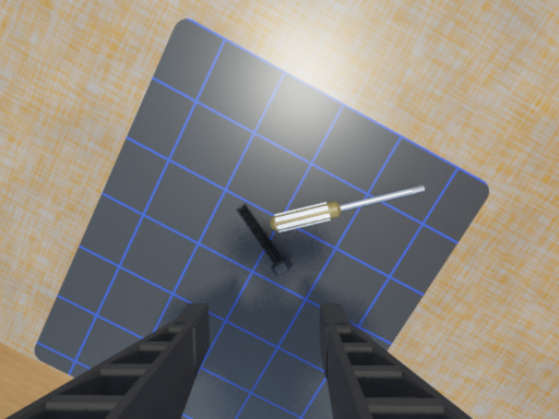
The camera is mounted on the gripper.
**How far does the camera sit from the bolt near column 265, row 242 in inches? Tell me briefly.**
10.8 inches.

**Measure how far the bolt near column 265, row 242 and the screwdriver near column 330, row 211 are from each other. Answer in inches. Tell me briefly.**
Roughly 2.3 inches.

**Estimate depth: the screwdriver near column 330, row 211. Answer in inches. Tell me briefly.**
Depth: 10.5 inches.

